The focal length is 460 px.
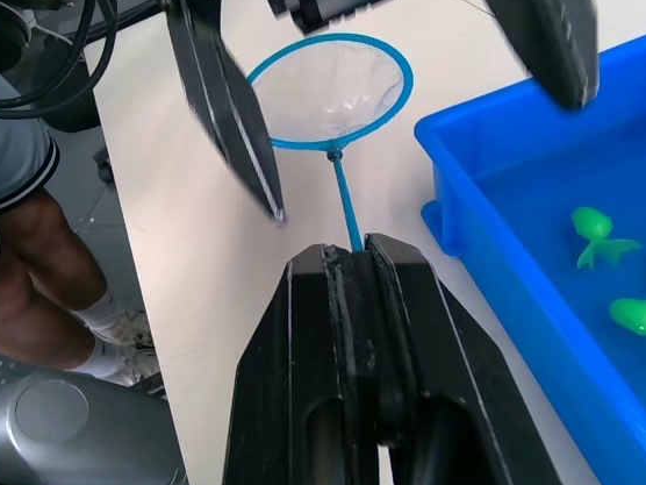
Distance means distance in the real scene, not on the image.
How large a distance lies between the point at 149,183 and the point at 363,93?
29.7 centimetres

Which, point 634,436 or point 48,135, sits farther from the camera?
point 48,135

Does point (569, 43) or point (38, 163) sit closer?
point (569, 43)

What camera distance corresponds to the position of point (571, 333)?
177 mm

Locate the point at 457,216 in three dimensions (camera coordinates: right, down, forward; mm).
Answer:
(73, -14, 247)

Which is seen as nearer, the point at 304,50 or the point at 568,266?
the point at 304,50

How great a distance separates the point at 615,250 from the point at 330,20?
0.202 metres

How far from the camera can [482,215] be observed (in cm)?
21.2

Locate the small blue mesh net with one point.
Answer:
[332, 92]

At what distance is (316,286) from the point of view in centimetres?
7.2

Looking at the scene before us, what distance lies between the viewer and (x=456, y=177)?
224 mm

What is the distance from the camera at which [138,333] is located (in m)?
1.045

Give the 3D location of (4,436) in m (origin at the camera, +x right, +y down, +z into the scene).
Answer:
(-0.239, 0.145, 0.338)

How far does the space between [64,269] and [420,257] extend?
0.932 m

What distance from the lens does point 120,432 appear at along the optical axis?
392 millimetres

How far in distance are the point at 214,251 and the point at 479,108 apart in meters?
0.216

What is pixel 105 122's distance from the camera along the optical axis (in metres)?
0.503

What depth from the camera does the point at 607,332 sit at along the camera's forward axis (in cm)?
23.3
